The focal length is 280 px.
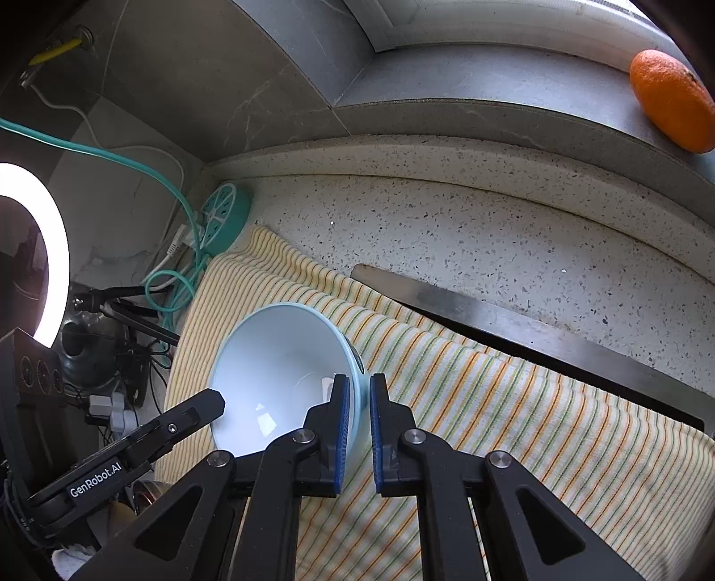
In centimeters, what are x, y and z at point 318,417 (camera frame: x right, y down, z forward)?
(-1.4, 3.6, 8.9)

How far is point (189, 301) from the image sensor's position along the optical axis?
0.372 metres

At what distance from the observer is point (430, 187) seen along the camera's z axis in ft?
0.747

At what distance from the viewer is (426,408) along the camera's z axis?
0.154 m

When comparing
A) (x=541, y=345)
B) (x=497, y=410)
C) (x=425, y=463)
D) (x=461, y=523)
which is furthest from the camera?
(x=541, y=345)

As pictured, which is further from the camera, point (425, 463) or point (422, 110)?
point (422, 110)

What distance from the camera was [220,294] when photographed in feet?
0.906

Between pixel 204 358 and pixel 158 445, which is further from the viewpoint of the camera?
pixel 204 358

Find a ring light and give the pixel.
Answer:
(49, 250)

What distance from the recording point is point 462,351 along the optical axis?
156 mm

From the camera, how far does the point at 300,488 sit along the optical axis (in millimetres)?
62

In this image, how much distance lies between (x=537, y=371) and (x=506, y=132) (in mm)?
162

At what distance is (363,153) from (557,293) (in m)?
0.203

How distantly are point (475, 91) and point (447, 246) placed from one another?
0.409 feet

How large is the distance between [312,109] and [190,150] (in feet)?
1.070

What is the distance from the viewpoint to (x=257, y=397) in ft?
0.548

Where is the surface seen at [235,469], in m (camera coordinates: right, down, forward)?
(-0.035, 0.045, 0.063)

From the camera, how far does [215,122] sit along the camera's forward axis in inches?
10.26
